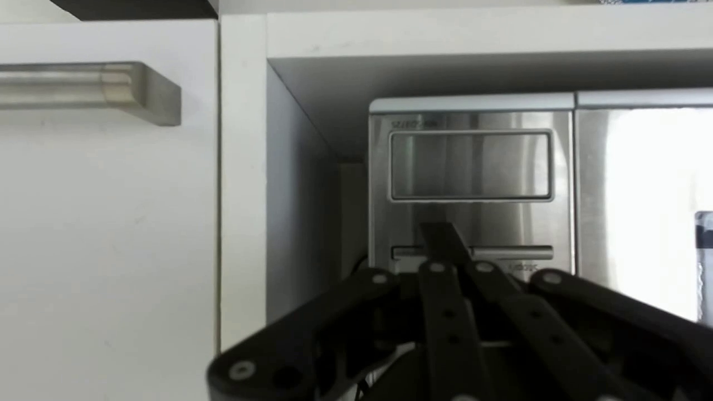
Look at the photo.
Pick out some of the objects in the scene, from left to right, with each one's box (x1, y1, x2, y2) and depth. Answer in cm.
- white cabinet: [0, 21, 218, 401]; 17.0 cm
- white cabinet: [221, 4, 713, 349]; 21.1 cm
- silver microwave oven: [368, 89, 713, 322]; 17.3 cm

